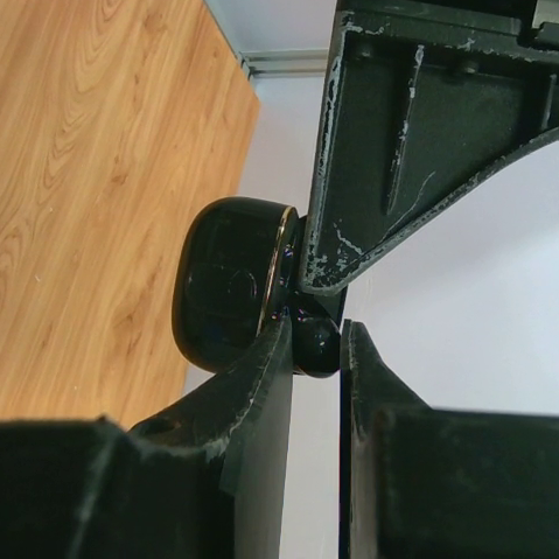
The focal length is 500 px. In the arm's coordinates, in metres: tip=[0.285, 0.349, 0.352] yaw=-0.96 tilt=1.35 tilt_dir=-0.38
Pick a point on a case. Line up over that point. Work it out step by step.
Case: at (230, 285)
Where the gripper would land: (308, 336)
Offset right in the image ≈ -0.008 m
Offset up in the image ≈ 0.018 m
Image right, in the arm's axes = (cos(yaw), sin(yaw)) = (cos(-0.96), sin(-0.96)) = (0.574, -0.819)
Image up, in the arm's axes = (-sin(yaw), cos(yaw)) = (0.819, 0.574)
Move = offset right · image right + offset up · image up = -0.008 · (0.574, -0.819) + 0.018 · (0.819, 0.574) = (0.010, 0.017) m
Target = tip + move = (0.285, 0.349) + (0.010, 0.017) = (0.295, 0.366) m
Distance to move = √(0.010² + 0.017²) = 0.01972 m
Lined up before the move (within 0.02 m)? 0.01972 < 0.02, so yes
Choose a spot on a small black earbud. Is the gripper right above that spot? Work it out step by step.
Small black earbud: at (314, 343)
Where the gripper would land: (308, 336)
Offset right in the image ≈ 0.003 m
Offset up in the image ≈ -0.003 m
Image right, in the arm's axes = (cos(yaw), sin(yaw)) = (cos(-0.96), sin(-0.96)) = (0.574, -0.819)
Image up, in the arm's axes = (-sin(yaw), cos(yaw)) = (0.819, 0.574)
Move = offset right · image right + offset up · image up = 0.003 · (0.574, -0.819) + (-0.003) · (0.819, 0.574) = (-0.001, -0.004) m
Target = tip + move = (0.285, 0.349) + (-0.001, -0.004) = (0.284, 0.345) m
Distance to move = √((-0.001)² + (-0.004)²) = 0.004 m
Lined up (within 0.02 m)? 0.004 < 0.02, so yes
